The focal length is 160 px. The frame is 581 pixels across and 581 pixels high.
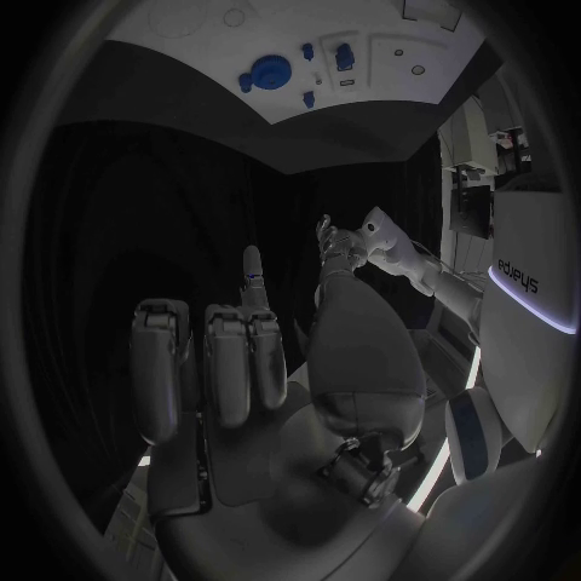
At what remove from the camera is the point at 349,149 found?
0.491m

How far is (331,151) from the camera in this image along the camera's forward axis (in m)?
0.520

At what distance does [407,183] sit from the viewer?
1088 millimetres

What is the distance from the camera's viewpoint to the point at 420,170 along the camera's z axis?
0.981m

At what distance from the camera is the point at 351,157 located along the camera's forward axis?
1.881ft

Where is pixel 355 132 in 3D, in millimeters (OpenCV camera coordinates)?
(201, -370, 366)

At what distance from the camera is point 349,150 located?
0.501m

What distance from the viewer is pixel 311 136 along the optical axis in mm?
397

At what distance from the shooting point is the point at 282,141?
412 mm

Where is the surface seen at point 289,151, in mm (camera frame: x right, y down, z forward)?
(11, -392, 497)

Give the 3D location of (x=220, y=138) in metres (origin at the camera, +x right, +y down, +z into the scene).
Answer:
(-0.170, -0.313, 0.329)

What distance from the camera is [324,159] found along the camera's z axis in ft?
1.948
